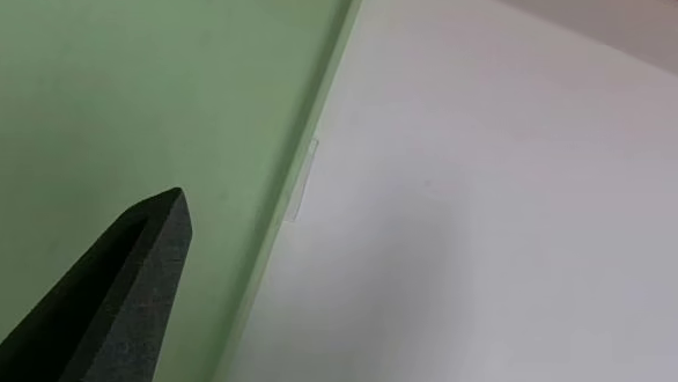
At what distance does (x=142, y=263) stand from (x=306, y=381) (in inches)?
4.87

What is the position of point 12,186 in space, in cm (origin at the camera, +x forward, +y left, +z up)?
(22.2, 9.2, 0.1)

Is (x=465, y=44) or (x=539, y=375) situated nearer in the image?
(x=539, y=375)

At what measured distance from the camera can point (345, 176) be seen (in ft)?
0.806

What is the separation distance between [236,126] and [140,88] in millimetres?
31

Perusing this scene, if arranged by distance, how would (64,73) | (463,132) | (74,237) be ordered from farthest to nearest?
(463,132), (64,73), (74,237)

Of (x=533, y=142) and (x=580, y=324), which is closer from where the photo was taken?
(x=580, y=324)

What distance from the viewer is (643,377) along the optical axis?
0.779 ft

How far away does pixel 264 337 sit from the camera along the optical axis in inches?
8.64

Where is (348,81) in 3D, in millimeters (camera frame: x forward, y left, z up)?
(260, -4, 37)

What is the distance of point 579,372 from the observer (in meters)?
0.234

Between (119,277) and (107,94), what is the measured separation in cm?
15.1

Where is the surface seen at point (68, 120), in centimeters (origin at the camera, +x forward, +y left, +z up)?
(23.3, 8.0, 2.0)

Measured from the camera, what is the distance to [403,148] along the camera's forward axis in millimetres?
254

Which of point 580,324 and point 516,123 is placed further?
point 516,123

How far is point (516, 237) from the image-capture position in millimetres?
249

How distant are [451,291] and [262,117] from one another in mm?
82

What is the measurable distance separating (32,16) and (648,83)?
0.721ft

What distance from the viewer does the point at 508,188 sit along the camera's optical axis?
0.256 metres

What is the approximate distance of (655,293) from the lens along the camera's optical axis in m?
0.251

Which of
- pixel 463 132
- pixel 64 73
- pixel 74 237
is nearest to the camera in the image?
pixel 74 237

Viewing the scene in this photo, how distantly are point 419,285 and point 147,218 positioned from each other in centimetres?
13.7

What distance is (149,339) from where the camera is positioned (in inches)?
4.19
